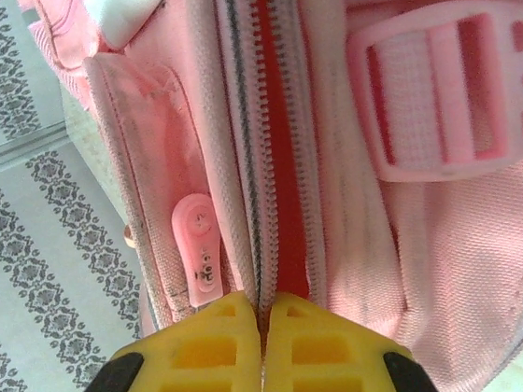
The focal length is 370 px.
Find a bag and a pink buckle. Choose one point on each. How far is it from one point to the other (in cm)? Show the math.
Bag: pixel (353, 98), depth ≈ 8.6 cm
Pink buckle: pixel (453, 77), depth ≈ 7.8 cm
Gap across the image ≈ 1.9 cm
Depth gap = 8.6 - 7.8 = 0.8 cm
Total distance = sqrt(gap across the image^2 + depth gap^2) = sqrt(1.9^2 + 0.8^2) = 2.1 cm
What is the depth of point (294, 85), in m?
0.08
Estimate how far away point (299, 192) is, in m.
0.08
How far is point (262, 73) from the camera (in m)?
0.07
